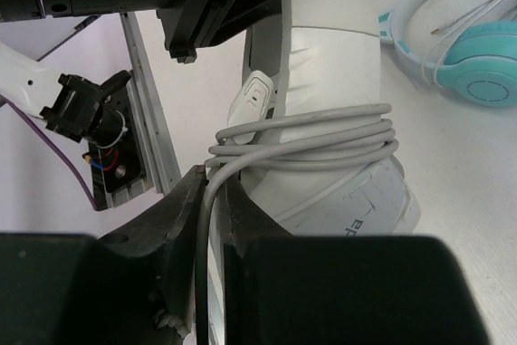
Question for the scene: gripper goes 100 mm ahead in its facing direction — is the headphones at 477,66 still beyond it? Reply YES or NO. YES
State the lateral offset of the headphones at 477,66 with respect to the gripper tips. A rough figure will do. right: 230 mm
